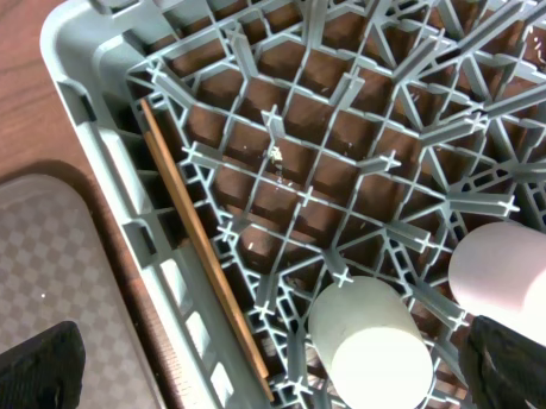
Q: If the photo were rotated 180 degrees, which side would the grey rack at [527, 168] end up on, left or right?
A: left
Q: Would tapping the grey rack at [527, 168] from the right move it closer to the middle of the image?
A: yes
